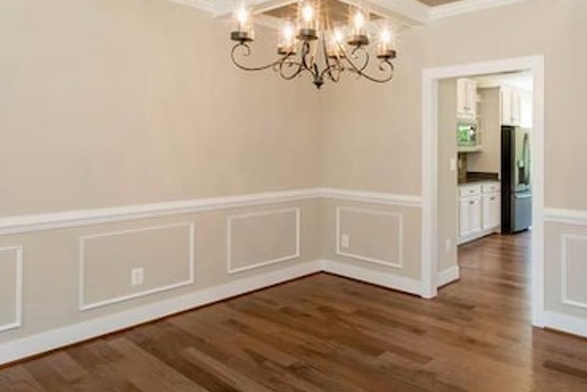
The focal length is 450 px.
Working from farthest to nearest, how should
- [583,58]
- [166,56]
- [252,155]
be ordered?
[252,155]
[166,56]
[583,58]

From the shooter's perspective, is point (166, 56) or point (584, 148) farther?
point (166, 56)

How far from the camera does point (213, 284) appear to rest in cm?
424

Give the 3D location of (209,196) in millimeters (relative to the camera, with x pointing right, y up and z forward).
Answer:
(-726, 15, 4132)

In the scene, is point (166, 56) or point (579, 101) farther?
point (166, 56)

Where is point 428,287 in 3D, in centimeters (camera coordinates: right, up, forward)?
(128, -84, 420)

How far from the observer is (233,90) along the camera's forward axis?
418 centimetres

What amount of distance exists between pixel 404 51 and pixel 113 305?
10.9 ft

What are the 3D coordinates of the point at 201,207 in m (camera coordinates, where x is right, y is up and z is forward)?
(-0.78, -0.08, 4.08)

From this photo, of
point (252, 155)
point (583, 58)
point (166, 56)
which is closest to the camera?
point (583, 58)

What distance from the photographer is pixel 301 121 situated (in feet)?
15.7

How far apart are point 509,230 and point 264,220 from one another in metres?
4.32

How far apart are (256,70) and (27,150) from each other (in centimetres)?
192

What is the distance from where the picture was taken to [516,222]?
6844 millimetres

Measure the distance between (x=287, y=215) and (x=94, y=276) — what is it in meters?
1.86

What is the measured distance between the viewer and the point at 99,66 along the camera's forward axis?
11.1 ft

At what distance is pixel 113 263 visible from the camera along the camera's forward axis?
3.66 metres

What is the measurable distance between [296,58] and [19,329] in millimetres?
3147

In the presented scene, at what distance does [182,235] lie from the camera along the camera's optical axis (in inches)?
157

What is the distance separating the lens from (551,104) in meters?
3.27

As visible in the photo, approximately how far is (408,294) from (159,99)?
112 inches

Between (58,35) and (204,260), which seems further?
(204,260)

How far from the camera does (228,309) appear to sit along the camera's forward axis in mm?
4088
